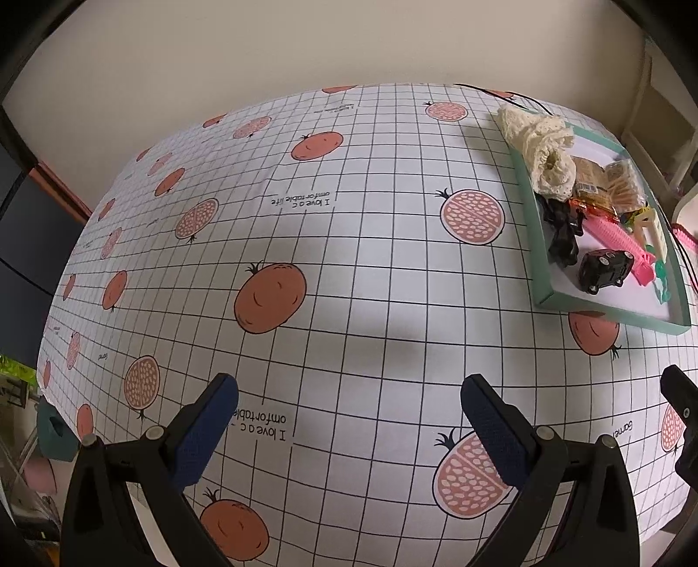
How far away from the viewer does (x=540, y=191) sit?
18.7 cm

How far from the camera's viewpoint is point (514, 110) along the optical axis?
0.608 feet

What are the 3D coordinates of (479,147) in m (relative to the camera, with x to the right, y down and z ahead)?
(0.159, -0.184, 0.257)

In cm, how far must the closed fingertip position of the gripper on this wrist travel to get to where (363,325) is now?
7.0

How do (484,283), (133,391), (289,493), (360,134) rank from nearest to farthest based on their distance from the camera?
(289,493) < (484,283) < (133,391) < (360,134)

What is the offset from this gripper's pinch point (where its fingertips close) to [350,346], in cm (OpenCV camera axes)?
(0.2, 0.0, 6.3)

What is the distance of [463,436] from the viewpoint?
0.496 feet

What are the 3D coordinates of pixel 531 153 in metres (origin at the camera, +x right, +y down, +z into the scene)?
(0.171, -0.136, 0.178)

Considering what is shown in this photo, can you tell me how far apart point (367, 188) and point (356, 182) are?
0.016 metres

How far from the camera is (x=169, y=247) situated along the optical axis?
289 millimetres

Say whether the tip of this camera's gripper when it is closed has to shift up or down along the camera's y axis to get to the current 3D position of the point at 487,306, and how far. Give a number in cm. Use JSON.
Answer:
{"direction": "up", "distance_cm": 2.9}

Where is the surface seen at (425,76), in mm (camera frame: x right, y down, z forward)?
(145, -419, 357)

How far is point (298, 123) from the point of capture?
1.144ft

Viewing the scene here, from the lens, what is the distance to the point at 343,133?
31.0cm

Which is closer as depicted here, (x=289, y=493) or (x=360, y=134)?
(x=289, y=493)

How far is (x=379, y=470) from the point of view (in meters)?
0.153

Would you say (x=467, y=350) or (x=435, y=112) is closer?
(x=467, y=350)

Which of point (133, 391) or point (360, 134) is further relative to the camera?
point (360, 134)

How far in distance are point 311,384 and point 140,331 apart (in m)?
0.225

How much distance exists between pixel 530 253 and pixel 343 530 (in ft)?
0.868

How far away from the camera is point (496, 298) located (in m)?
0.184

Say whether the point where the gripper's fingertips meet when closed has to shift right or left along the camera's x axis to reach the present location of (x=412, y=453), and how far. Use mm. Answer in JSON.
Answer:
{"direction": "right", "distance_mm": 43}

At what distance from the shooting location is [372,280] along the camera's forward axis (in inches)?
8.32

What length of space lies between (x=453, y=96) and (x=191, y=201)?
0.445 meters

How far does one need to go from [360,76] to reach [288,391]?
54.3cm

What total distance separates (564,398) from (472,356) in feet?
0.286

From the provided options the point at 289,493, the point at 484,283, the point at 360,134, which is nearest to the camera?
the point at 289,493
